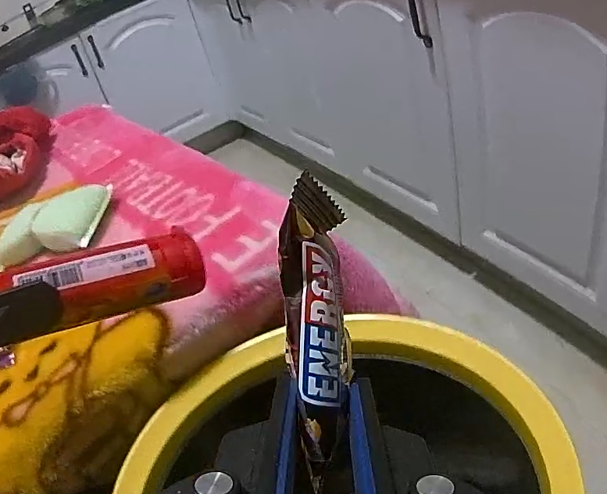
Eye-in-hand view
Tell me the distance between the camera and the point at column 480, row 463. (in mm)
276 millimeters.
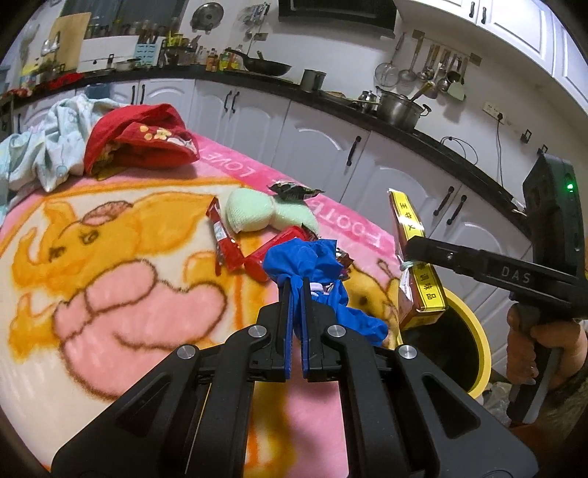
Tell me the distance between the camera and the point at column 154, row 349. (in mm)
142 millimeters.
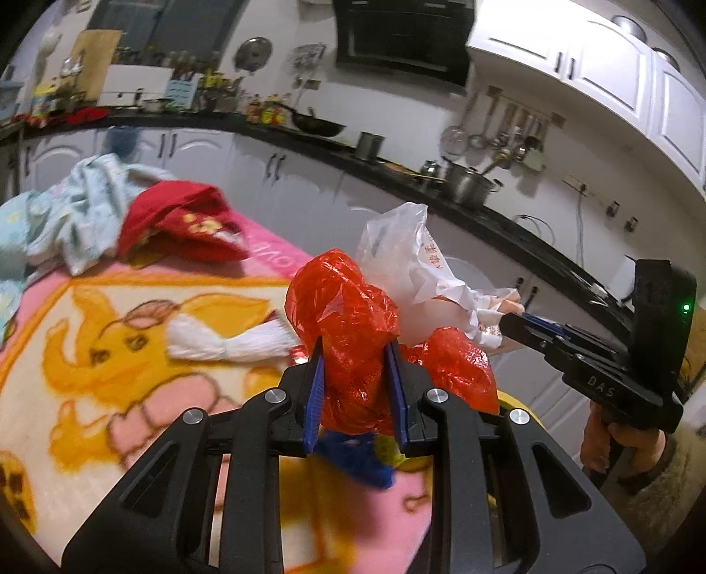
Tell me the distance between the camera and the point at column 161, row 145. (in mm)
982 millimeters.
